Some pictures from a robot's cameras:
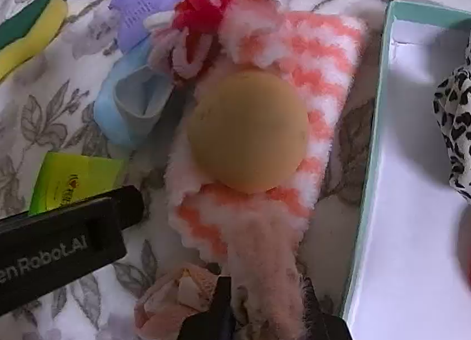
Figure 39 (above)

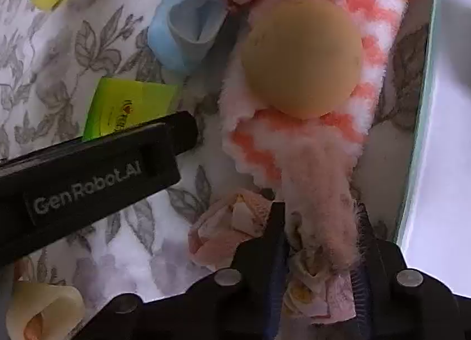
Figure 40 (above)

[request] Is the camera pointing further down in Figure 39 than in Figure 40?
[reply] No.
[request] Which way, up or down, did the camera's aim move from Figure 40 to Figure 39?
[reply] Up.
